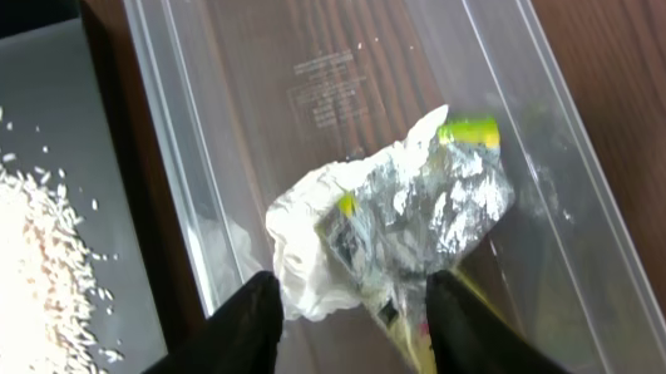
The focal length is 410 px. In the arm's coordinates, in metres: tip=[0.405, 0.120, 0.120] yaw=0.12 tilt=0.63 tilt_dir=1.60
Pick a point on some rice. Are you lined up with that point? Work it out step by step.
Rice: at (29, 309)
Going straight down, the gripper lands at: (332, 257)
Error right in the image ≈ -0.154 m
Error up in the image ≈ -0.031 m
Image right, in the arm's axes = (cos(yaw), sin(yaw)) = (cos(0.12), sin(0.12)) = (0.993, 0.120)
Image up, in the arm's axes = (-sin(yaw), cos(yaw)) = (-0.120, 0.993)
Move = error right * image right + error up * image up = -0.154 * (0.993, 0.120) + (-0.031) * (-0.120, 0.993) = (-0.149, -0.049) m
Goal = tip + move = (0.405, 0.120) + (-0.149, -0.049) = (0.256, 0.071) m
Distance to move = sqrt((-0.149)^2 + (-0.049)^2) = 0.157 m
Lined up (within 0.02 m)? 0.157 >= 0.02, so no
